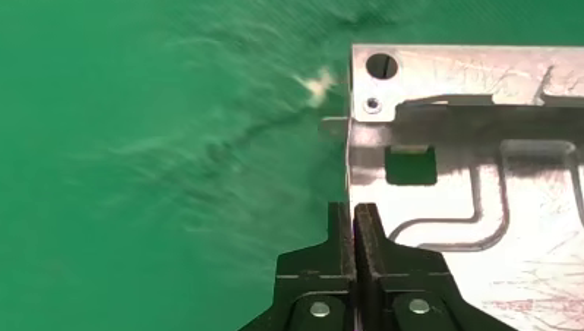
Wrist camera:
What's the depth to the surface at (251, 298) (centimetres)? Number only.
18.1
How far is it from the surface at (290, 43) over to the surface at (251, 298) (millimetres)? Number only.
84
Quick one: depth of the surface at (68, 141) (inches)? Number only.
7.8
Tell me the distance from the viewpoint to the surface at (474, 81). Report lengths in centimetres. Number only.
16.5
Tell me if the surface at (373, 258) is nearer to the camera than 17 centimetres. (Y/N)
Y
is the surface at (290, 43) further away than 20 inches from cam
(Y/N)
N
